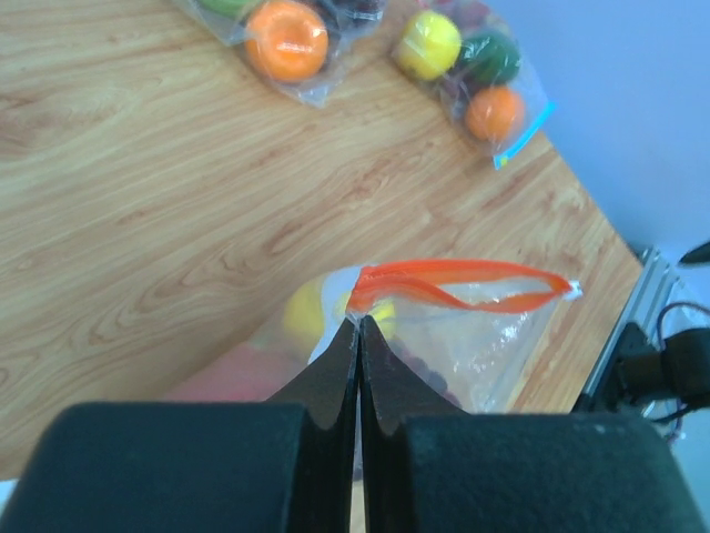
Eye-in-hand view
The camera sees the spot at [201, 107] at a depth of 42.0 centimeters.
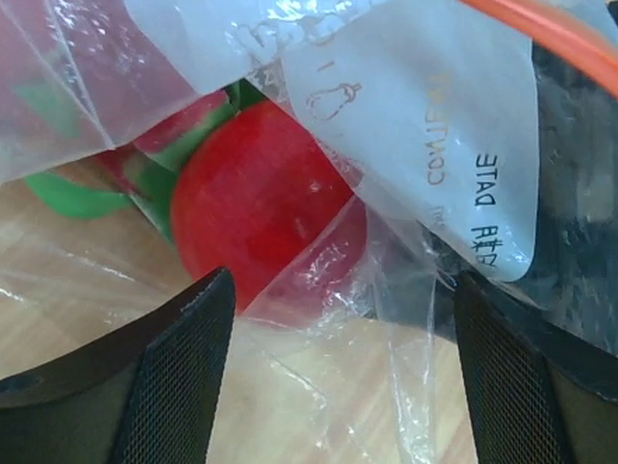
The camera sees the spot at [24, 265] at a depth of 20.1 centimeters.
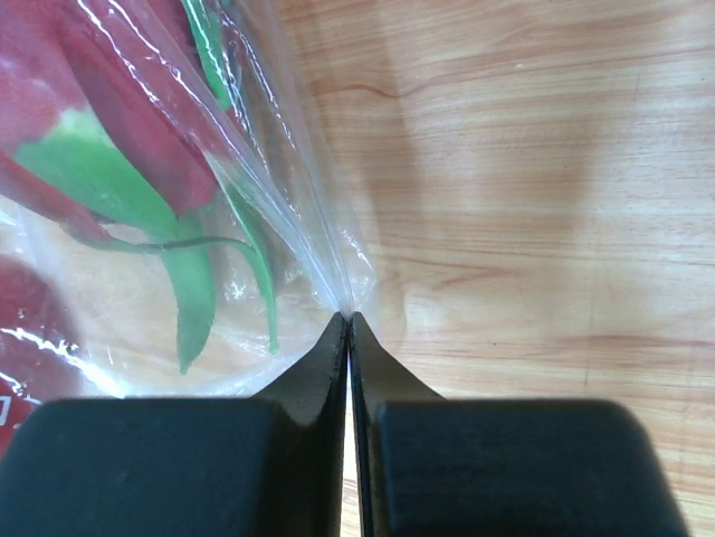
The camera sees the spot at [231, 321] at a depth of 20.6 centimeters.
